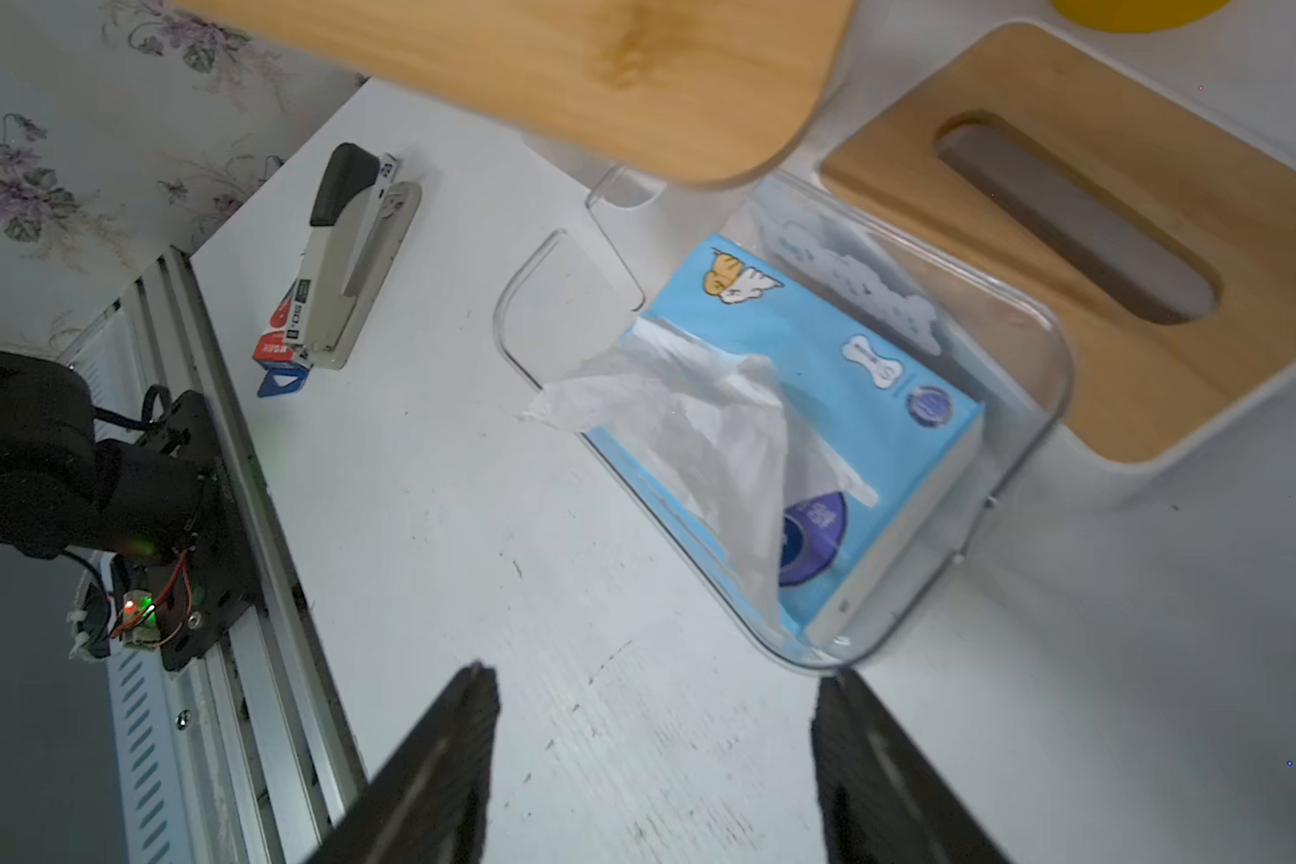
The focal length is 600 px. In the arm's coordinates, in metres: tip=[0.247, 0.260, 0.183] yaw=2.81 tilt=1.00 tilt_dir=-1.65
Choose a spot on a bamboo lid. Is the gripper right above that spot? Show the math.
Bamboo lid: pixel (1124, 244)
Spot straight below the gripper: (806, 703)
Offset right in the picture ≈ 0.140 m
Offset up in the picture ≈ 0.142 m
Picture right, in the arm's axes = (cos(yaw), sin(yaw)) = (cos(2.81), sin(2.81)) = (-0.946, 0.326)
Picture up, in the arm's axes = (-sin(yaw), cos(yaw)) = (-0.326, -0.946)
Move = offset right · picture right + offset up · picture up = 0.140 · (-0.946, 0.326) + 0.142 · (-0.326, -0.946) = (-0.179, -0.089) m
New position = tip + move = (0.247, 0.260) + (-0.179, -0.089) = (0.068, 0.171) m
Length of the move = √((-0.179)² + (-0.089)²) = 0.200 m
Lined up (within 0.02 m)? 0.200 ≥ 0.02, so no
